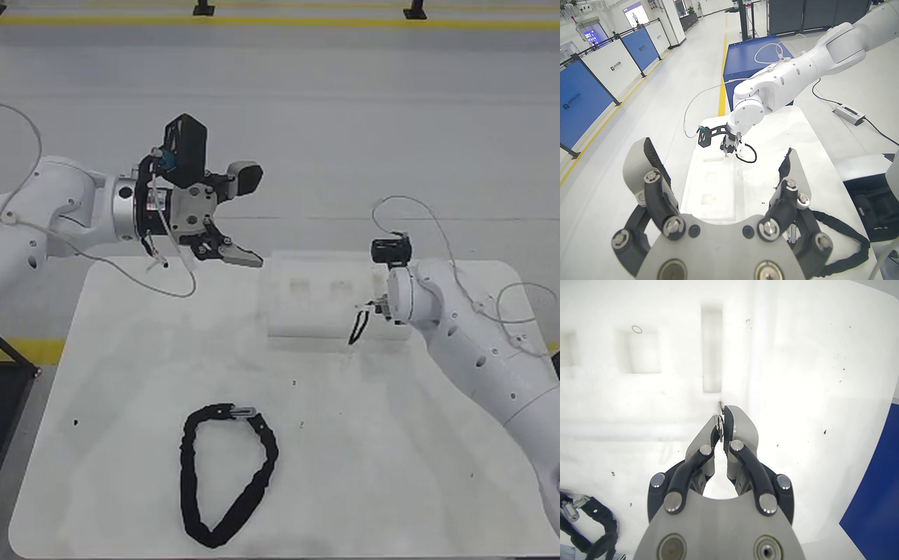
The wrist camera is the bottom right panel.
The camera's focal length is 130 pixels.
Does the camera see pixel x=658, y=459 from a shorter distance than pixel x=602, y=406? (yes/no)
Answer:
No
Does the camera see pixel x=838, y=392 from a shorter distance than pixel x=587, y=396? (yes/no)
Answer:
No
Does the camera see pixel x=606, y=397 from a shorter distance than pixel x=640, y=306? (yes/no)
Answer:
No
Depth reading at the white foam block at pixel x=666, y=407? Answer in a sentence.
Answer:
From where the picture was taken, the white foam block at pixel x=666, y=407 is about 17.4 cm away.
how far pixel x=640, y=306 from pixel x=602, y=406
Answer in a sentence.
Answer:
The distance of pixel x=640, y=306 from pixel x=602, y=406 is about 14.0 cm.
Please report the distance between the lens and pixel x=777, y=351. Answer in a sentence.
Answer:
Seen from the camera, pixel x=777, y=351 lies at a depth of 18.1 cm.
